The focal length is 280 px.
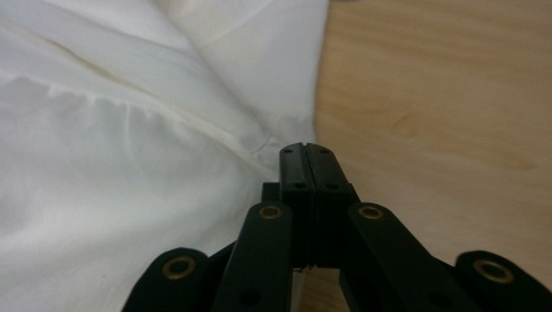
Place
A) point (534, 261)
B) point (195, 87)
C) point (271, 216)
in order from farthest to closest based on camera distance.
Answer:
point (195, 87)
point (534, 261)
point (271, 216)

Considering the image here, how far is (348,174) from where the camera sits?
0.130 m

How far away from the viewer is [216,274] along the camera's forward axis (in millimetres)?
64

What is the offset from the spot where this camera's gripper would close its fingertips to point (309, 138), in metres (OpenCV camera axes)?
(0.008, -0.015, 0.028)

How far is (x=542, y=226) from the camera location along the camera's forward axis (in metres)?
0.120

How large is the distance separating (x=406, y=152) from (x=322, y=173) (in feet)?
0.221

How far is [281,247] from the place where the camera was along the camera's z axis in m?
0.062

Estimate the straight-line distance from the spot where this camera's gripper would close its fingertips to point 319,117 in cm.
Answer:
4.3

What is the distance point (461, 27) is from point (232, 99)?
14.5 centimetres

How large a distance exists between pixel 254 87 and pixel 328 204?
4.02 inches

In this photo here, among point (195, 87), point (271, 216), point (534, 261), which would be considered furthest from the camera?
point (195, 87)

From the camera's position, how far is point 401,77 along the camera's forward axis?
0.505 feet

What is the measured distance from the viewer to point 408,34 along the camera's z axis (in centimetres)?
16.8

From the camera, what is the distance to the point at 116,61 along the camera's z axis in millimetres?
171

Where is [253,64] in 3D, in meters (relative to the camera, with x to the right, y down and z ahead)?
(-0.013, -0.054, 0.166)

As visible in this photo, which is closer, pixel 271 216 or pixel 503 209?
pixel 271 216

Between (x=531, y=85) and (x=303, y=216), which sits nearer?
(x=303, y=216)

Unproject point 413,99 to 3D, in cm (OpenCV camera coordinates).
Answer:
(7.2, -3.0, 14.8)

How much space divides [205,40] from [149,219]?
114mm

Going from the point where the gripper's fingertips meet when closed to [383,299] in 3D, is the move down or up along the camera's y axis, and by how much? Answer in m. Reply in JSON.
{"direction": "down", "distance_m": 0.023}

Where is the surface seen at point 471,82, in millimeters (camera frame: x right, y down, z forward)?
(106, -40, 151)

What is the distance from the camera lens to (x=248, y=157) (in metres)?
0.162

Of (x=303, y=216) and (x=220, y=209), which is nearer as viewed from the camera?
(x=303, y=216)

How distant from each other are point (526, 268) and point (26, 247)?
0.213 meters

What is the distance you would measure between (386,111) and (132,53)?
153 millimetres

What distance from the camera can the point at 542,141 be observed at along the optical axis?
0.445ft

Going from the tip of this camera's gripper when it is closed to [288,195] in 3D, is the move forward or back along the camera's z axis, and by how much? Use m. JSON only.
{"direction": "back", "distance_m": 0.031}
